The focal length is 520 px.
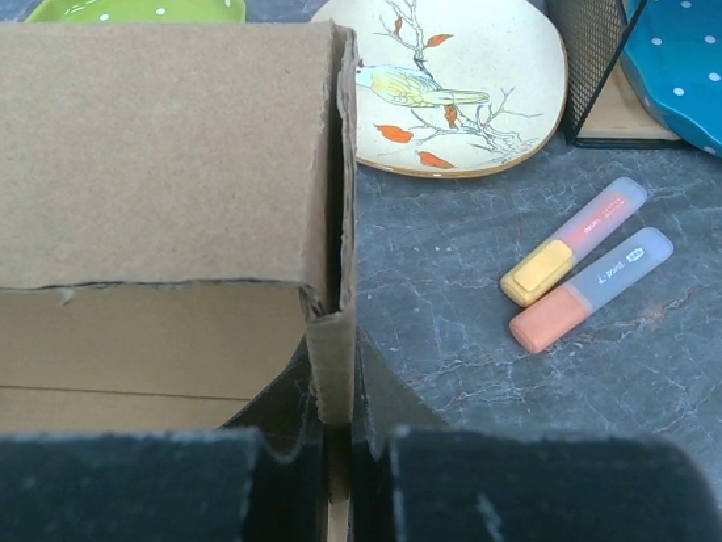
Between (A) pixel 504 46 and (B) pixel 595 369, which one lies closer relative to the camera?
(B) pixel 595 369

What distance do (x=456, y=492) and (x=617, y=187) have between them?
0.35m

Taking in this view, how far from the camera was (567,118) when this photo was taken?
0.36 meters

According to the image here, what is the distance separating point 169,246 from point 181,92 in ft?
0.12

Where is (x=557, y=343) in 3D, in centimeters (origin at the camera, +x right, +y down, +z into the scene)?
(11.5, 4.2, 30.5)

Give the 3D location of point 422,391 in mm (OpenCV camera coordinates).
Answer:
(35, 69, 295)

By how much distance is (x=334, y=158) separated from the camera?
0.314 feet

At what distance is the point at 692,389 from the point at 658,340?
0.03 meters

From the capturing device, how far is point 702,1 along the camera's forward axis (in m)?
0.39

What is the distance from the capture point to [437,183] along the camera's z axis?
354mm

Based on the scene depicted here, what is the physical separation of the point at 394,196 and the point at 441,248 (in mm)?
50

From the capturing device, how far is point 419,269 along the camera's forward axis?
32.7cm

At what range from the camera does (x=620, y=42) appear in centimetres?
28.5

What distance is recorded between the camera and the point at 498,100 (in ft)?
1.22

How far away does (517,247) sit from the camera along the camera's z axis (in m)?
0.33

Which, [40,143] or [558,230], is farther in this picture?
[558,230]

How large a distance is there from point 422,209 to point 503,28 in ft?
0.55

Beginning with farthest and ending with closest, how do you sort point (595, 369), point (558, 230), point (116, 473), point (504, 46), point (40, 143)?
point (504, 46), point (558, 230), point (595, 369), point (40, 143), point (116, 473)

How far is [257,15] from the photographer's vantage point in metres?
0.43

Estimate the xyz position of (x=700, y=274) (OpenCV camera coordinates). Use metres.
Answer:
(0.210, 0.002, 0.320)

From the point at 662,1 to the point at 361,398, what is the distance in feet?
1.43

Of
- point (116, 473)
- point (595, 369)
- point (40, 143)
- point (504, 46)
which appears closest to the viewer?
point (116, 473)

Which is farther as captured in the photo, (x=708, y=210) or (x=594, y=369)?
(x=708, y=210)
